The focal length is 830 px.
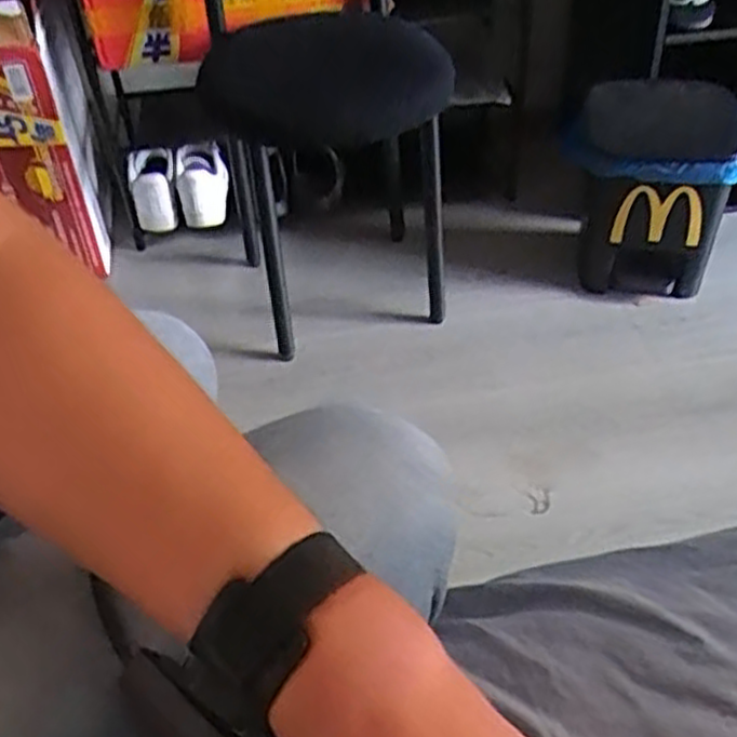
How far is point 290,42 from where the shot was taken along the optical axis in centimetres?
133.7

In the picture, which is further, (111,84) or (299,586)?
(111,84)

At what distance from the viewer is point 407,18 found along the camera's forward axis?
122.1 centimetres

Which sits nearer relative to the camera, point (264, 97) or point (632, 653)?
point (632, 653)

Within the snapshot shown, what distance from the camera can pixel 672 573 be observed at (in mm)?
498

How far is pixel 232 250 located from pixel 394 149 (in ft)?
1.32

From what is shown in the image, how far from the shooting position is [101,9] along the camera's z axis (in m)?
1.30

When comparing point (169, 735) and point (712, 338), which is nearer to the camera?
point (169, 735)

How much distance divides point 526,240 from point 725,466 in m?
0.71

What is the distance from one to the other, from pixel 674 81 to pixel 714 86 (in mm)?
65

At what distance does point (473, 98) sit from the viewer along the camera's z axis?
1.59 metres

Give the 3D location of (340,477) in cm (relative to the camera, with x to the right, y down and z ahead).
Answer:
(-1.5, 5.8, 44.2)

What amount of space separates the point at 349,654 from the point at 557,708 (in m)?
0.19

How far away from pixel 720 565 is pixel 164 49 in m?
1.17

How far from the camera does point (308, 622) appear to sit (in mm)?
284

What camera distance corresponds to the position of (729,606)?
18.17 inches

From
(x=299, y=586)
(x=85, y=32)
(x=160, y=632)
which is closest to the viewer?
(x=299, y=586)

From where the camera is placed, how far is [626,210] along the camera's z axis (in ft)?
4.72

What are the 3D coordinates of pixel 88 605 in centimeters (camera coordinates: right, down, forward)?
(-12.2, 10.3, 36.3)

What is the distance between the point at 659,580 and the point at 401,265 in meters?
1.21

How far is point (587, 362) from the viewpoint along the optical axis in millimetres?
1338

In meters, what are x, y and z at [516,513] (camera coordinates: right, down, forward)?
(0.205, 0.202, 1.160)

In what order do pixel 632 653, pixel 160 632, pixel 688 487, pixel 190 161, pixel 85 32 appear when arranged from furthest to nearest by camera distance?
pixel 190 161 → pixel 85 32 → pixel 688 487 → pixel 632 653 → pixel 160 632
